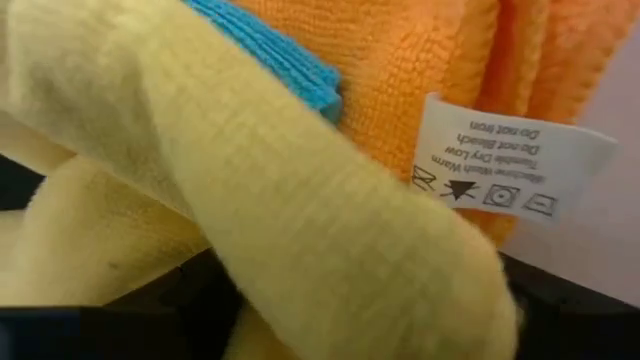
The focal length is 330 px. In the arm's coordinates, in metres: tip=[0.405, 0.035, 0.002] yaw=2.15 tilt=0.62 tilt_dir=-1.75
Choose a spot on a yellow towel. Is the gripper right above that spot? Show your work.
Yellow towel: pixel (250, 200)
Where the gripper would land: (352, 236)
Offset right in the image ≈ 0.000 m
Offset up in the image ≈ 0.012 m
Image right, in the arm's axes = (cos(yaw), sin(yaw)) = (cos(2.15), sin(2.15)) = (-0.547, 0.837)
Image up, in the arm's axes = (-sin(yaw), cos(yaw)) = (-0.837, -0.547)
Move = offset right × image right + offset up × image up = 0.000 × (-0.547, 0.837) + 0.012 × (-0.837, -0.547) = (-0.010, -0.007) m
Target = tip + move = (0.405, 0.035) + (-0.010, -0.007) = (0.395, 0.028) m
Distance to move = √((-0.010)² + (-0.007)²) = 0.012 m
Lined up (within 0.02 m)? 0.012 < 0.02, so yes
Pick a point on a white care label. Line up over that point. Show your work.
White care label: pixel (500, 164)
Where the gripper would land: (352, 236)
Offset right in the image ≈ 0.044 m
Offset up in the image ≈ 0.020 m
Image right, in the arm's axes = (cos(yaw), sin(yaw)) = (cos(2.15), sin(2.15)) = (-0.547, 0.837)
Image up, in the arm's axes = (-sin(yaw), cos(yaw)) = (-0.837, -0.547)
Move = offset right × image right + offset up × image up = 0.044 × (-0.547, 0.837) + 0.020 × (-0.837, -0.547) = (-0.041, 0.026) m
Target = tip + move = (0.405, 0.035) + (-0.041, 0.026) = (0.364, 0.061) m
Distance to move = √((-0.041)² + 0.026²) = 0.049 m
Lined up already (within 0.02 m)? 0.049 ≥ 0.02, so no
